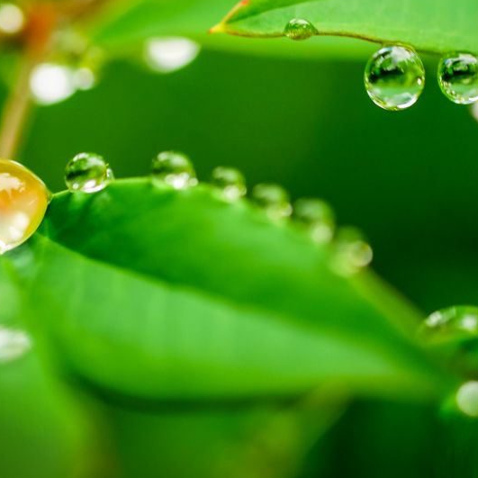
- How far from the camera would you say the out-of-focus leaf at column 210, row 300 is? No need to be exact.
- The camera is 3 centimetres from the out-of-focus leaf at column 210, row 300.
